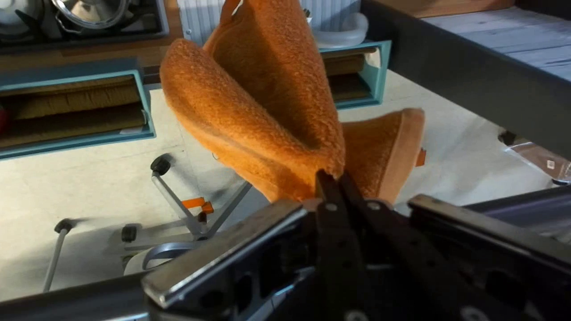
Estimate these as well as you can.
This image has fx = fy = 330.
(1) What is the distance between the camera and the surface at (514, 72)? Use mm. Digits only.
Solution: 321
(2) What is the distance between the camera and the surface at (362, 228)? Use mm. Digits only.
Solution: 120
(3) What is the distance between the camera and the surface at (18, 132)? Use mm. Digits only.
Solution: 448
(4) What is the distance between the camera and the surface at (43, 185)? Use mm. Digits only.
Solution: 1284
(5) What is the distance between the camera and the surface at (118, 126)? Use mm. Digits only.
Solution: 461
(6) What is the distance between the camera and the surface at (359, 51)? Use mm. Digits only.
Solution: 478
